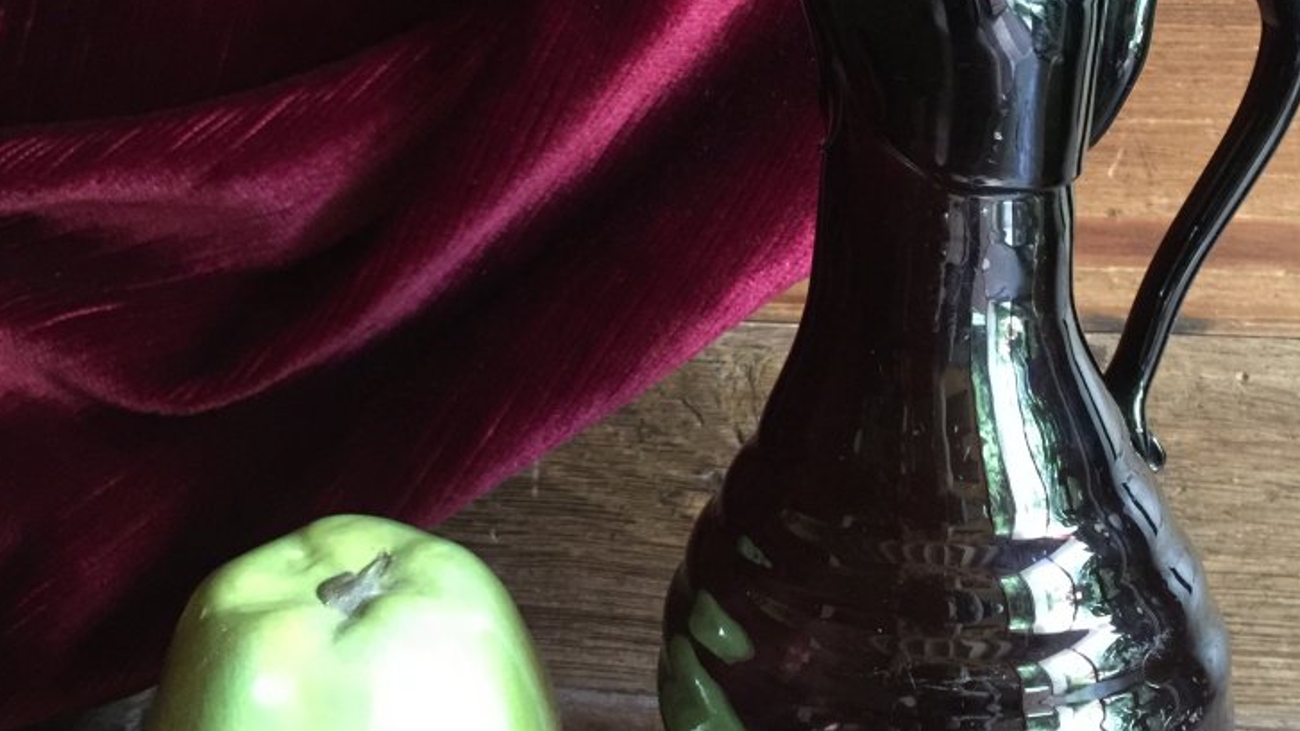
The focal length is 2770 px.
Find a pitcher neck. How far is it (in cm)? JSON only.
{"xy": [932, 249], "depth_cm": 44.4}
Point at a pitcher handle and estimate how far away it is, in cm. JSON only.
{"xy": [1243, 133], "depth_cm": 47.3}
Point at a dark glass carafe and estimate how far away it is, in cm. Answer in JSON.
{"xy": [950, 479], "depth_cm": 44.7}
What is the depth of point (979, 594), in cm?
44.5
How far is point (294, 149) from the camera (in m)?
0.54
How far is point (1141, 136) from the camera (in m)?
0.60
